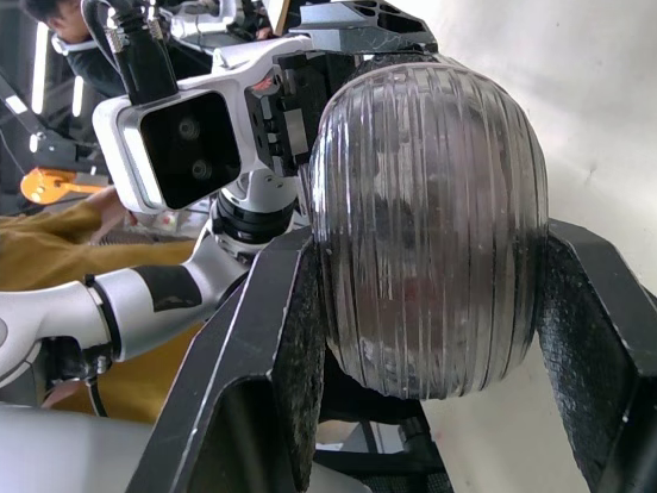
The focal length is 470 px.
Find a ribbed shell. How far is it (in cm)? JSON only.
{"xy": [426, 219], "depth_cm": 7.7}
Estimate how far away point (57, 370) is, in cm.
30.7
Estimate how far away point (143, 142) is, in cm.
16.8
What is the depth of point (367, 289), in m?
0.081
